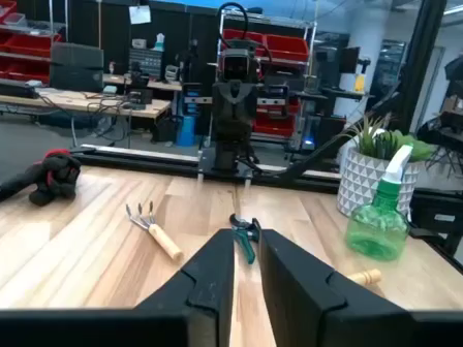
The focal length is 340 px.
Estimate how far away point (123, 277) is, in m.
0.40
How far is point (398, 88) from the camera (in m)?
0.69
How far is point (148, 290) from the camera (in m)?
0.38
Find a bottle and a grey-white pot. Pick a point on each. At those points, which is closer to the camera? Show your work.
Bottle: pixel (376, 232), depth ≈ 48.9 cm
Grey-white pot: pixel (363, 174), depth ≈ 61.1 cm
Compare the depths: 48.9 < 61.1
Closer: bottle
